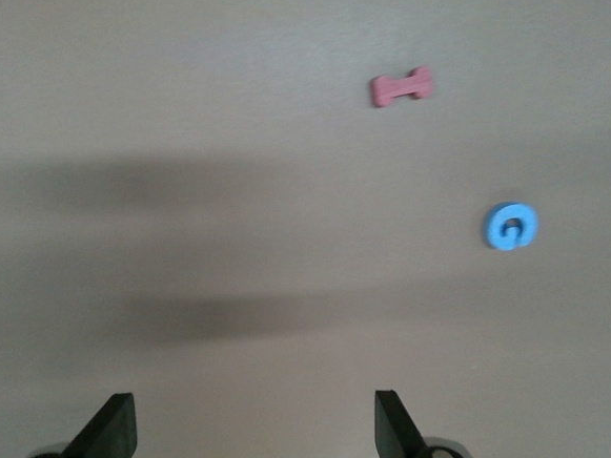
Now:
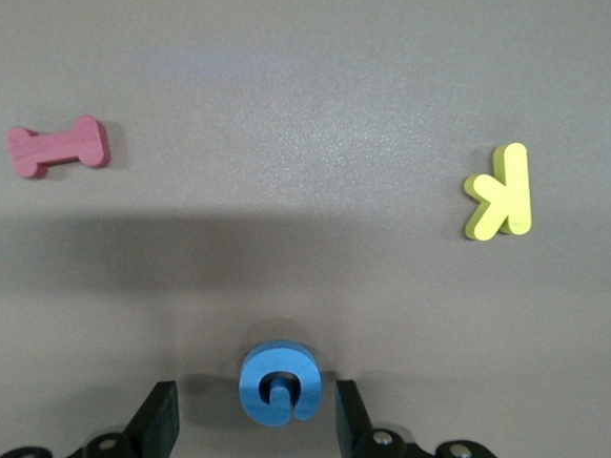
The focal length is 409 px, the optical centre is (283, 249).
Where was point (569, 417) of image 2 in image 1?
out of view
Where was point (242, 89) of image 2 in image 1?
[511, 45]
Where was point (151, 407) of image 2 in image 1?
on the gripper
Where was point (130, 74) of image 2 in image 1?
[447, 37]
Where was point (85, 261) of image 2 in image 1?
[408, 156]
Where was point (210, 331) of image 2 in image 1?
[475, 196]
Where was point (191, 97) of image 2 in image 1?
[481, 51]
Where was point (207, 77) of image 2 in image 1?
[491, 38]
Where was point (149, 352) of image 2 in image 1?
[439, 210]
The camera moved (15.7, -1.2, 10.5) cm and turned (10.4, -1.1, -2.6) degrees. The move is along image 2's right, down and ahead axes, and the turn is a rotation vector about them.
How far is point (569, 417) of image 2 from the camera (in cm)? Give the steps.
Same point in image 1: out of view, so can't triangulate
Depth by eye ≈ 16.5 cm
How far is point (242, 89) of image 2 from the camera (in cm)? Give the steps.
Same point in image 1: (511, 45)
Lens distortion: small
With the camera's turn undone = (511, 45) rotated by (-10.4, 1.1, 2.6) degrees = (513, 139)
Shift in x = 513 - 242 = 271 px
Pixels from centre = 513 - 283 = 230 px
Depth = (focal length · move right - pixels from centre · move ahead) / shift = (409 · 15.7 - 230 · 10.5) / 271 = (6421.3 - 2415) / 271 = 4006.3 / 271 = 14.8 cm
